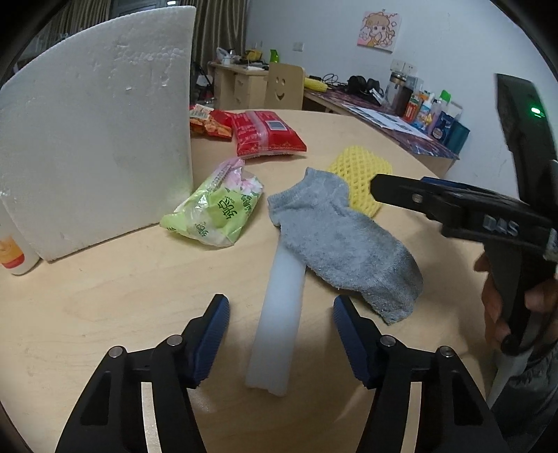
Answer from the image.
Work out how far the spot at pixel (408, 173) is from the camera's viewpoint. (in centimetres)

~31.8 cm.

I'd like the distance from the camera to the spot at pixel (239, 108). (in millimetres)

~1473 mm.

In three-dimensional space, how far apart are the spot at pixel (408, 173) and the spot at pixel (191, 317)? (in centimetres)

~38.5 cm.

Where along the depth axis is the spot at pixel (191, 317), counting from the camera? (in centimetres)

~11.7 cm.

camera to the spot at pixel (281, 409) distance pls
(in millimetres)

~90 mm.

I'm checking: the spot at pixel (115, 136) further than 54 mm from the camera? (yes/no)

Yes.

